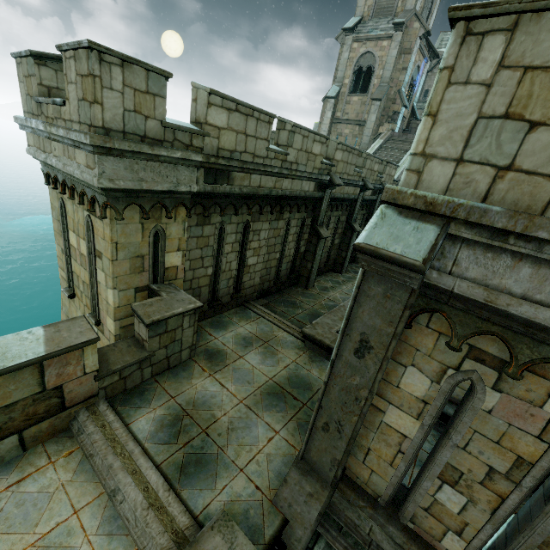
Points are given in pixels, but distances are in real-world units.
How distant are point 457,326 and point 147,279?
6052 mm

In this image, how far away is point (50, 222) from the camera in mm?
65500

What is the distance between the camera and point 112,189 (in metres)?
4.95

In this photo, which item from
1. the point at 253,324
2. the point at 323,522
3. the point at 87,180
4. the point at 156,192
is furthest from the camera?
the point at 253,324

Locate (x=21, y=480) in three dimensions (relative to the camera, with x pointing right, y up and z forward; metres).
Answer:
(-3.81, -3.10, 4.14)

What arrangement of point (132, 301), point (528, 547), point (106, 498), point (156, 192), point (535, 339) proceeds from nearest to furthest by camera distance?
1. point (535, 339)
2. point (528, 547)
3. point (106, 498)
4. point (156, 192)
5. point (132, 301)

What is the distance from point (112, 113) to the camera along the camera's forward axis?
449 centimetres

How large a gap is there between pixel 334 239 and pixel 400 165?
9.52m

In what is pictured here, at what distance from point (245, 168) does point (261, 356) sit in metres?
4.92

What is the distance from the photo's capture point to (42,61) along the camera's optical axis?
18.2 ft

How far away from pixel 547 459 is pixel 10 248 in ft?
255

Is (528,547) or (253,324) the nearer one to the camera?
(528,547)

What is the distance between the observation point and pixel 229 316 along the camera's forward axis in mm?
8836

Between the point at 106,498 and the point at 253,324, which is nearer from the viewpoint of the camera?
the point at 106,498

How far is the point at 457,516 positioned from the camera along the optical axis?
3.31 meters

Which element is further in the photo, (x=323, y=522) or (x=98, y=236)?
(x=98, y=236)

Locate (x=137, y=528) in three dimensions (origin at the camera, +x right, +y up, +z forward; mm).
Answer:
(-1856, -3428, 3725)

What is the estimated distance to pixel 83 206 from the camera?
19.5ft

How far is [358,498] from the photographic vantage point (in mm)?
3955

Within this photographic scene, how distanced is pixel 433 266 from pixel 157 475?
4.84m

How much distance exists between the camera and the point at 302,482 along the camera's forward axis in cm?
425

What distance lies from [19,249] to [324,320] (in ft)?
240

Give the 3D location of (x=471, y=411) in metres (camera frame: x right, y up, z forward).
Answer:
(2.12, -1.47, 2.97)
